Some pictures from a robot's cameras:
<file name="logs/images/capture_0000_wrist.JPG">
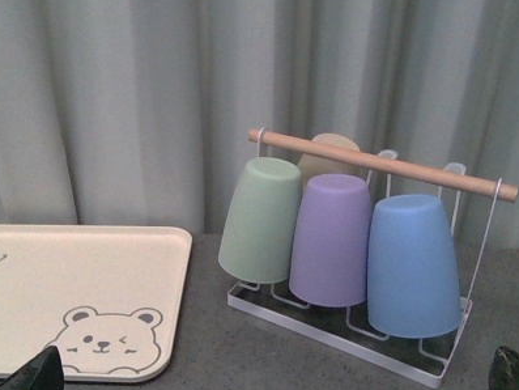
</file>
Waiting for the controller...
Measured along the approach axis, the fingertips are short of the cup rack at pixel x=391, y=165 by 36.5 cm.
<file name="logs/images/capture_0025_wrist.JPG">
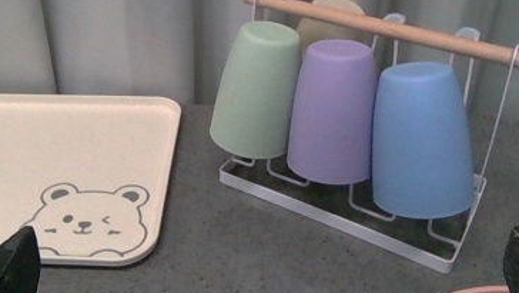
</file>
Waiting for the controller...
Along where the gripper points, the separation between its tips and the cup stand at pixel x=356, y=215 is 32.7 cm.
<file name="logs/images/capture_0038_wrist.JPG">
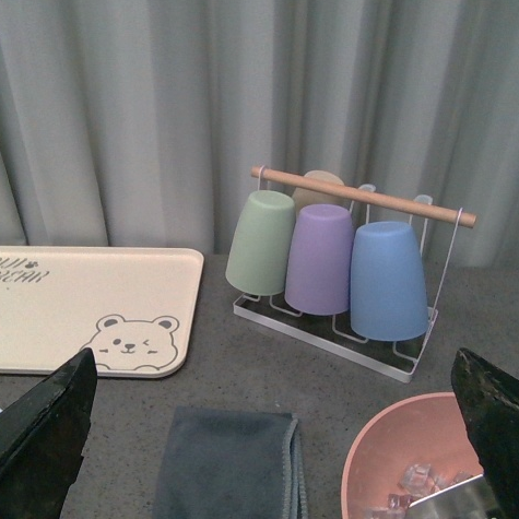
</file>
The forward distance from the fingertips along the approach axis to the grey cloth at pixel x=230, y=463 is 16.3 cm.
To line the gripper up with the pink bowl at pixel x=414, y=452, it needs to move 13.4 cm right.
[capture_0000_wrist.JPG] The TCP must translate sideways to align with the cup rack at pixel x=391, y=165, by 14.1 cm right.
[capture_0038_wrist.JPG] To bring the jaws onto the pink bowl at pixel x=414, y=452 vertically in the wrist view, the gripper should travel 22.5 cm down.
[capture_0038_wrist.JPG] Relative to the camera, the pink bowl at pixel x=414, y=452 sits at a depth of 33.4 cm.
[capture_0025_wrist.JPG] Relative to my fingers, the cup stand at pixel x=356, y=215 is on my right.
